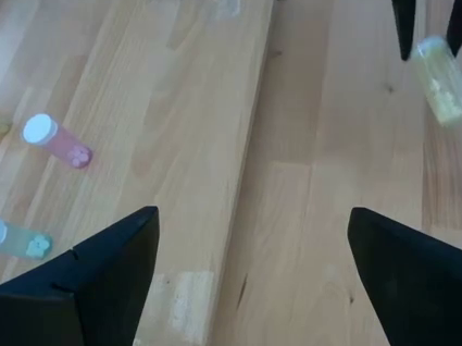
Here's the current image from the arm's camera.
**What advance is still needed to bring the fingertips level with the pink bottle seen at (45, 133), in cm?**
17.9 cm

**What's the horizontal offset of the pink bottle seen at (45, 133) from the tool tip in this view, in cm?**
Left by 15.3 cm

